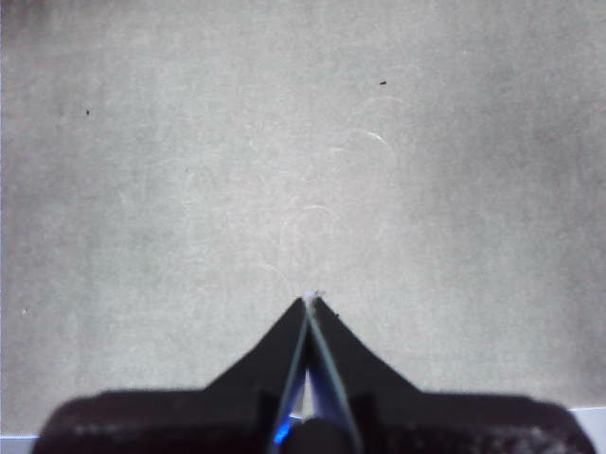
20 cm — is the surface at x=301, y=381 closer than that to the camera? yes
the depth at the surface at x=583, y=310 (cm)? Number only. 29.4
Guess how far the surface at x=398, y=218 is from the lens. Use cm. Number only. 31.9
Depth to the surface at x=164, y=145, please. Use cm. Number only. 34.9
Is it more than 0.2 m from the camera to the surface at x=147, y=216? yes
